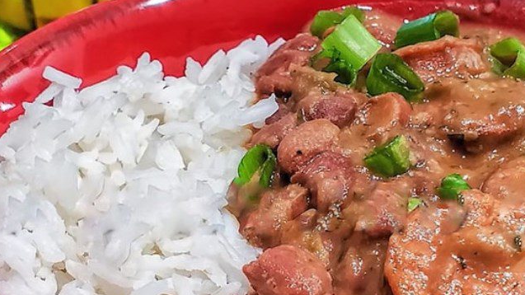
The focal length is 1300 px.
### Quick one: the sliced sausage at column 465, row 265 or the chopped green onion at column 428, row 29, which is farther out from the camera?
Between the chopped green onion at column 428, row 29 and the sliced sausage at column 465, row 265, the one lying at greater depth is the chopped green onion.

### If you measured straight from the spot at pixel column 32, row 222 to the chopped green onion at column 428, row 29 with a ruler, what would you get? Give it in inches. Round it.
The distance from the spot at pixel column 32, row 222 to the chopped green onion at column 428, row 29 is 4 inches.

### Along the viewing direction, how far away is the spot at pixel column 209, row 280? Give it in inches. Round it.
Along the camera's viewing axis, the spot at pixel column 209, row 280 is 11 inches out.

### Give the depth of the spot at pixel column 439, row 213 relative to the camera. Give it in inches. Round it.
The depth of the spot at pixel column 439, row 213 is 11 inches.

